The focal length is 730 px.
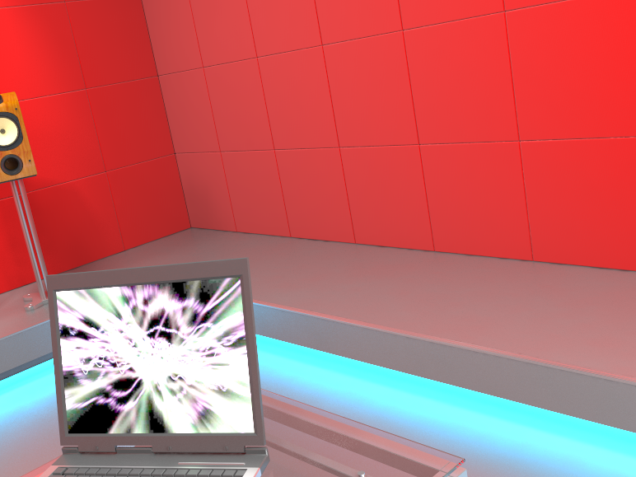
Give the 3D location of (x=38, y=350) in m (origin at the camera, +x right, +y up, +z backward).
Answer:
(-1.28, -0.51, -3.35)

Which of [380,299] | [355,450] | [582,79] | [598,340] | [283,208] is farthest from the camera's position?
[283,208]

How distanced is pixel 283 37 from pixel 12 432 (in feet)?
7.19

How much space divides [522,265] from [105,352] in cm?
221

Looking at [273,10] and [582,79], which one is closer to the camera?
[582,79]

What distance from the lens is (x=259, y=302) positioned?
3089 mm

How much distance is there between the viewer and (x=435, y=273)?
3065 mm

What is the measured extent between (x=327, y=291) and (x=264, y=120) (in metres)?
1.27

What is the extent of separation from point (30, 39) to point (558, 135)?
114 inches

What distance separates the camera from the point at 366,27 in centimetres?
325

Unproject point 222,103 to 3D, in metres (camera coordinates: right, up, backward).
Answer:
(-0.55, 0.78, -4.17)

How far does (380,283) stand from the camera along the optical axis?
121 inches

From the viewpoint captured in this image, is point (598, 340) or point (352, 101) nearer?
point (598, 340)

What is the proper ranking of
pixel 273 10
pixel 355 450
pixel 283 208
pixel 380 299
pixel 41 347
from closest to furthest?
pixel 355 450 → pixel 380 299 → pixel 41 347 → pixel 273 10 → pixel 283 208

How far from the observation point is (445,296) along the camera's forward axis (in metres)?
2.79

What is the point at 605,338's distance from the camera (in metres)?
2.22

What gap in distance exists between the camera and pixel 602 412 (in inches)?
80.4

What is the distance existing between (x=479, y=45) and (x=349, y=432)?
85.2 inches

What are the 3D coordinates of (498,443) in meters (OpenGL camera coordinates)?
(0.54, -0.62, -2.23)

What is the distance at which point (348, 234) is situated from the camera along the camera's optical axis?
3747 millimetres

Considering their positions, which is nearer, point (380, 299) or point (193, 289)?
point (193, 289)

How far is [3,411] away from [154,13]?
2495mm

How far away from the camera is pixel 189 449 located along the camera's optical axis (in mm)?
1053
